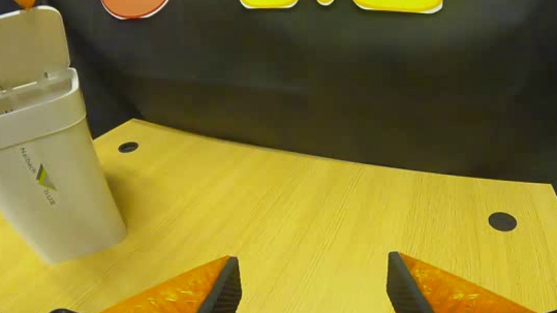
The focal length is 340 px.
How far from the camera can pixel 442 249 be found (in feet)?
1.410

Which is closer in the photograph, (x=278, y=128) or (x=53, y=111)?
(x=53, y=111)

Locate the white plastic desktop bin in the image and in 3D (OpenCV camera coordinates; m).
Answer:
[42,171], at (-0.305, 0.035, 0.347)

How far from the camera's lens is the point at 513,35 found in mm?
359

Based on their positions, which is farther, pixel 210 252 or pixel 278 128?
pixel 278 128

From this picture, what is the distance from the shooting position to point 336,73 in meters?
0.525

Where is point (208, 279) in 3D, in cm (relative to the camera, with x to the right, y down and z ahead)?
(-3.2, 6.1, 13.4)

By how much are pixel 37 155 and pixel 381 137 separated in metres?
0.548

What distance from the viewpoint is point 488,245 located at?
41.7cm

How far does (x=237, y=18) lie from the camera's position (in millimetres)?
534

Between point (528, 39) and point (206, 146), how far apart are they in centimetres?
67.2

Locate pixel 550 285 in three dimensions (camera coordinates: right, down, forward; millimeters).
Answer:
(367, 231, 315)

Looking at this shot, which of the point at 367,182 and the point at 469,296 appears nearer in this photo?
the point at 469,296

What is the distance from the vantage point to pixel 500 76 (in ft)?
1.343

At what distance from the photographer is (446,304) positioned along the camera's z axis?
99 millimetres

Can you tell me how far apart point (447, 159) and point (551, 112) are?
21.8 centimetres

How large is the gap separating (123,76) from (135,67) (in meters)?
0.058

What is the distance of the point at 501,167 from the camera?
51.6 cm
